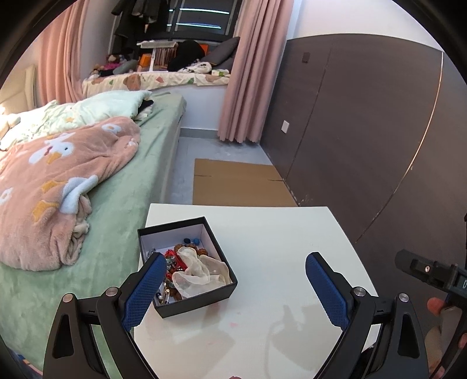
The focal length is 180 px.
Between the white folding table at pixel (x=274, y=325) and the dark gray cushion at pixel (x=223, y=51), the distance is 2038 millimetres.
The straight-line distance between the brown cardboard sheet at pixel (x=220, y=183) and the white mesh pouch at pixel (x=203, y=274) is 1013 millimetres.
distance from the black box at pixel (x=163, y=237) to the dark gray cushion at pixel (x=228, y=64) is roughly 1761 millimetres
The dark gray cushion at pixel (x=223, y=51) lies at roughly 1327 millimetres from the camera.
